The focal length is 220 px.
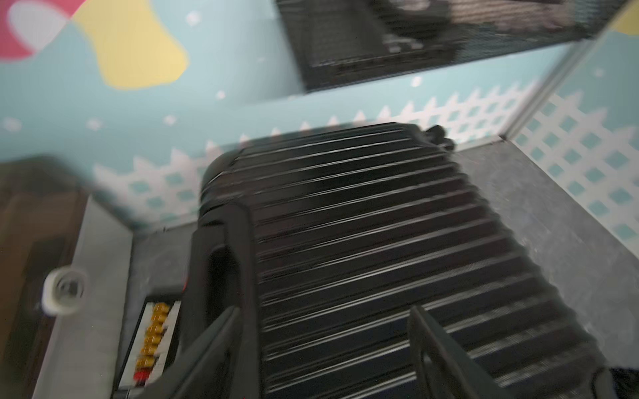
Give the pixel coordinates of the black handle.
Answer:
(196, 279)

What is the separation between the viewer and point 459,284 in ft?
0.70

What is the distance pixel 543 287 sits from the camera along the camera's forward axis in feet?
0.70

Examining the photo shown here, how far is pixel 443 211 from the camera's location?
257 mm

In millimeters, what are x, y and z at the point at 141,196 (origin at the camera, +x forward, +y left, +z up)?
(431, 347, -3)

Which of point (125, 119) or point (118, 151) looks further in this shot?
point (118, 151)

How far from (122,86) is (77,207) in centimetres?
18.8

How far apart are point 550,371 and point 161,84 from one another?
52.0cm

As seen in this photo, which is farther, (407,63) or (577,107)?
(577,107)

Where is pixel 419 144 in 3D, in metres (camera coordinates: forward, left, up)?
(0.321, -0.140, 0.068)

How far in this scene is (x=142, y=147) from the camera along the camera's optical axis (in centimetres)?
37.0

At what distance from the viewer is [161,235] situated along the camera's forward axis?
464mm

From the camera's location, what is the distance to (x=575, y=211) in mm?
522

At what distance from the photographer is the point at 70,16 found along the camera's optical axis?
250 mm

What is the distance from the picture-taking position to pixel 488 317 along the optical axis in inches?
7.78

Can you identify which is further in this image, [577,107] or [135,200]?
[577,107]

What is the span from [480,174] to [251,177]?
57.5cm

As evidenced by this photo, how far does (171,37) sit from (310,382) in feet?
1.30
